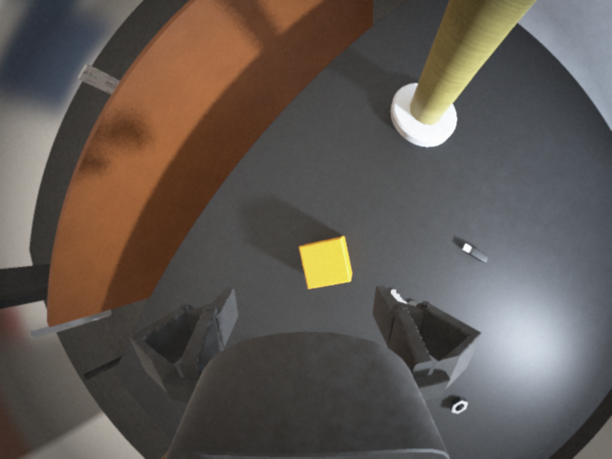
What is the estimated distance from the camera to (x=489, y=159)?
252 mm

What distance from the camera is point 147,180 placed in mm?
441

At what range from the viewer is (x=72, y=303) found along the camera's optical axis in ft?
1.342

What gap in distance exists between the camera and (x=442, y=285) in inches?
10.64

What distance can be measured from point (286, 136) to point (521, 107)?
1.261 ft

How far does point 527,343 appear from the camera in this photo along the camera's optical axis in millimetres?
232

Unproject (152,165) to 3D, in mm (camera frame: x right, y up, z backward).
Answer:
(-329, 136, -426)

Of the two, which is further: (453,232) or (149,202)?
(149,202)

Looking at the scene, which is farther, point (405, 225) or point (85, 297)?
point (85, 297)

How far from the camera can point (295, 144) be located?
312 mm

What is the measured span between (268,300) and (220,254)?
0.098 m

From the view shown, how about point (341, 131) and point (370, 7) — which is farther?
point (370, 7)

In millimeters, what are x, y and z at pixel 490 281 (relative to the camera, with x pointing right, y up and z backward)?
(252, -71, -254)

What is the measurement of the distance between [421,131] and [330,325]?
0.279 metres

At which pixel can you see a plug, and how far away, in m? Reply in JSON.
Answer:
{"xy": [474, 252], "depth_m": 0.250}

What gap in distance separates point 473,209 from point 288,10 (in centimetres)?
52.2

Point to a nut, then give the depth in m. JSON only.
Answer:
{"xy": [460, 405], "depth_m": 0.252}

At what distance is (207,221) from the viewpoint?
34.2 centimetres

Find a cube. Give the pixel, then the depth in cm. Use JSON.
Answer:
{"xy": [326, 262], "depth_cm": 25.5}

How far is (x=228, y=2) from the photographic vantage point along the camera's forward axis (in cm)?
26.0
